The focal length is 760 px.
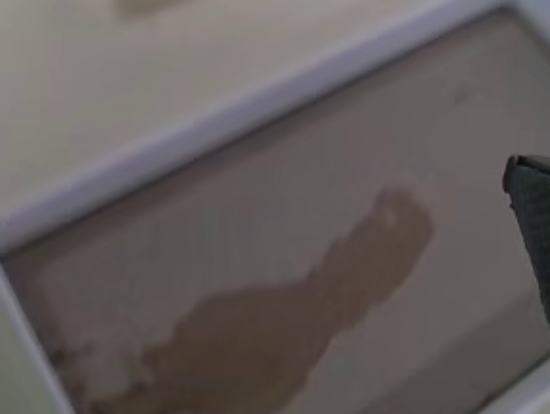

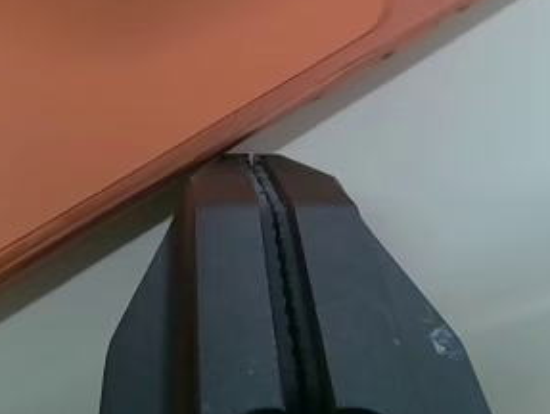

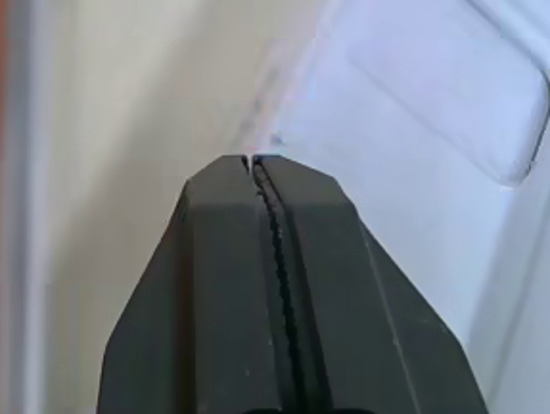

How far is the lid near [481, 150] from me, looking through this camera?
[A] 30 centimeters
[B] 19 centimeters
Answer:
[B]
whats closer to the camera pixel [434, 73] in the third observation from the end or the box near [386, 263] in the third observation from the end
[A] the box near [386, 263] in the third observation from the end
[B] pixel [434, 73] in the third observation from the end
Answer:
[A]
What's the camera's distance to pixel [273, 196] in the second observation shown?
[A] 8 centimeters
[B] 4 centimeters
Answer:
[A]
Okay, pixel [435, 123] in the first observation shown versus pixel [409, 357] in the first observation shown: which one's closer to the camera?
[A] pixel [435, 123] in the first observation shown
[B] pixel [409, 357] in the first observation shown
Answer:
[B]
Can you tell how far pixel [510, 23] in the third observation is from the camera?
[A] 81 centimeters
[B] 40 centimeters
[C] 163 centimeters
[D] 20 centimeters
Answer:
[D]
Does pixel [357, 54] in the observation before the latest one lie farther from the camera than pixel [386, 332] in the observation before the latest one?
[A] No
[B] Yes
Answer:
[B]
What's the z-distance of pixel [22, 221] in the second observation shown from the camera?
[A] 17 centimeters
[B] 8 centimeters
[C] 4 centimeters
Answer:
[B]
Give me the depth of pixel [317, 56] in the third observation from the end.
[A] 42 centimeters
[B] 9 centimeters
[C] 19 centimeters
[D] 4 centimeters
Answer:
[C]
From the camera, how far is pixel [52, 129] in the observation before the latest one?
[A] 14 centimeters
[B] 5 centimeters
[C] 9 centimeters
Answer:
[C]
